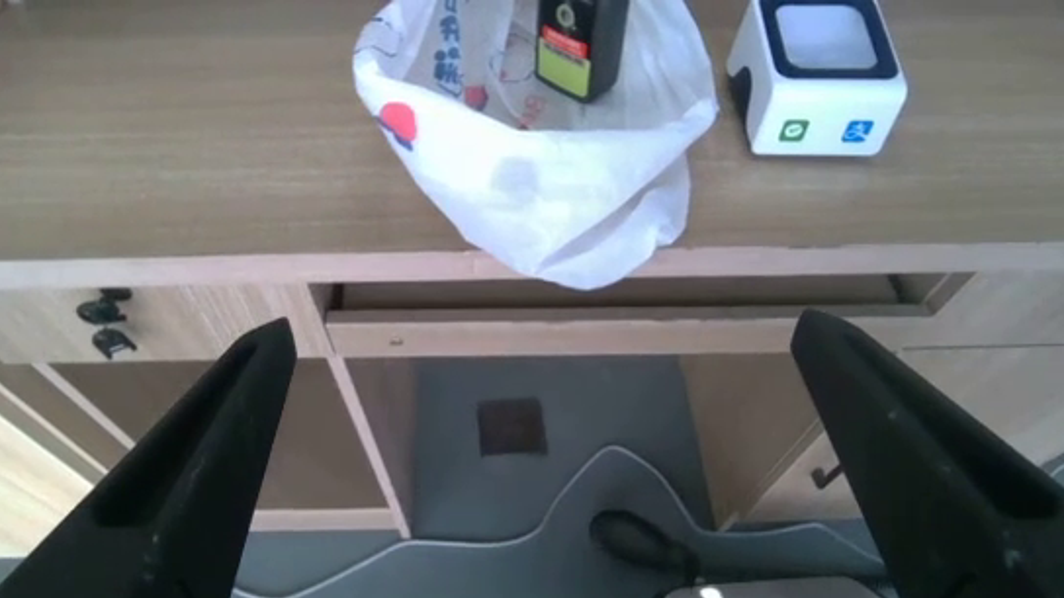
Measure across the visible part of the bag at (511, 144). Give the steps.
Real size ≈ 19.5 cm
Edges: (392, 144), (689, 144)
Size in pixels = 689 - 392 = 297 px
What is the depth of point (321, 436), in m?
0.996
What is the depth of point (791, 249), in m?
0.430
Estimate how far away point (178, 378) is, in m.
0.832
